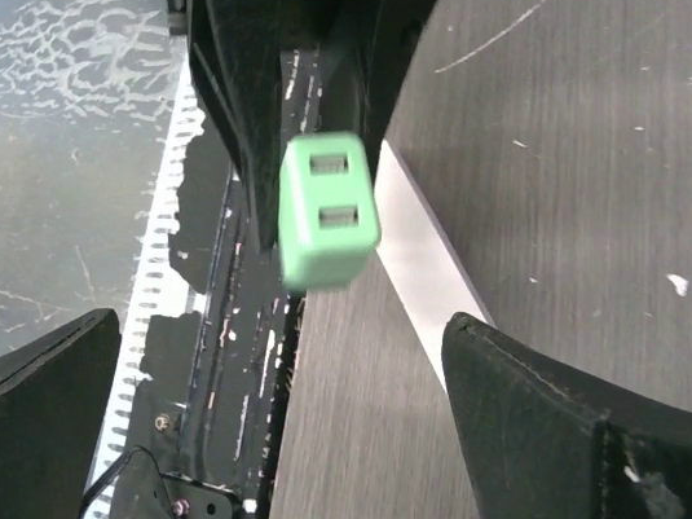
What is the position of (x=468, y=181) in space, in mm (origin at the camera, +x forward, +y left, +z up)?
(327, -69, 44)

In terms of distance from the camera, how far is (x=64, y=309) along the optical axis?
0.410 meters

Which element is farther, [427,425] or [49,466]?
[427,425]

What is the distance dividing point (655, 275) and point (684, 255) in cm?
1.5

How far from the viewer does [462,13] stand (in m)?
0.358

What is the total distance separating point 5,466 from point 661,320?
0.907 ft

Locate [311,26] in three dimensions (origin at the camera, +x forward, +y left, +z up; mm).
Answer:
(198, 13, 83)

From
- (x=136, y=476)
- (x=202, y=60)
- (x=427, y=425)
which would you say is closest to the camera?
(x=202, y=60)

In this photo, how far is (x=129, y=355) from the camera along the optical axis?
1.236 feet

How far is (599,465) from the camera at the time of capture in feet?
0.257

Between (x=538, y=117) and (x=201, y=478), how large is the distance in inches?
11.36

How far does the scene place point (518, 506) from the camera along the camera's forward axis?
0.105 m

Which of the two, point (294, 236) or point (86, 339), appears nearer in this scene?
point (86, 339)

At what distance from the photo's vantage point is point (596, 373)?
279 millimetres

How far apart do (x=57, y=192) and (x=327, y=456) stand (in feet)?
1.037

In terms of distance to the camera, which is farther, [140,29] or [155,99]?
[140,29]

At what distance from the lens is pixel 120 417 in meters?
0.366

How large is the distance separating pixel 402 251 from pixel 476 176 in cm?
7.9

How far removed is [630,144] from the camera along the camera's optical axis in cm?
30.1

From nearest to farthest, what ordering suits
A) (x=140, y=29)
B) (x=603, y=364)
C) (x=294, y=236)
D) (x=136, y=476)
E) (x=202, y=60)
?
(x=294, y=236) < (x=202, y=60) < (x=603, y=364) < (x=136, y=476) < (x=140, y=29)

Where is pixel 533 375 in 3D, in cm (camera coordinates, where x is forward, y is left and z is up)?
(10.1, -3.2, -2.0)

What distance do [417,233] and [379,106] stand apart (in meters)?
0.104

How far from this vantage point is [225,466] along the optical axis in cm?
33.2
